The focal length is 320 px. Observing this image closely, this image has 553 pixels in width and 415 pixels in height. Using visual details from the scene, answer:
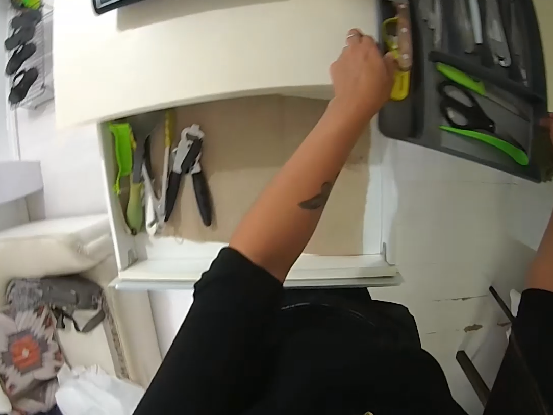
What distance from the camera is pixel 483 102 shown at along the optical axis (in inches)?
15.73

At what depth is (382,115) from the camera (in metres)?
0.396

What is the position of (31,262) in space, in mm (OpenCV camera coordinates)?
(-832, 167, 822)

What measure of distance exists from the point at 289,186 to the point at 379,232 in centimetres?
36.0

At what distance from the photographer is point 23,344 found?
2.756 ft

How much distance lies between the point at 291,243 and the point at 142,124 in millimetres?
395

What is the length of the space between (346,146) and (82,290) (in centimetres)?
98.7

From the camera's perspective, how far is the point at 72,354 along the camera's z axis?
41.06 inches

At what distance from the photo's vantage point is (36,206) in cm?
134.9

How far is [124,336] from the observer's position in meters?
1.035

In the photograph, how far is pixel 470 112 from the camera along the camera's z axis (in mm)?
404

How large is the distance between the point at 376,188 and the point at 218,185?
307mm

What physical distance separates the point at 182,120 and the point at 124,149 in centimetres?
13.8

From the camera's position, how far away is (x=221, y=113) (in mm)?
574

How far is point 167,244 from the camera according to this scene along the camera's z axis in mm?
648

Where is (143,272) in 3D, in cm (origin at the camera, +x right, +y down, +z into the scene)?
(-27.7, 13.5, 60.7)

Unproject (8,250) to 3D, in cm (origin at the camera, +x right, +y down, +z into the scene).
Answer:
(-94.0, 12.3, 80.9)
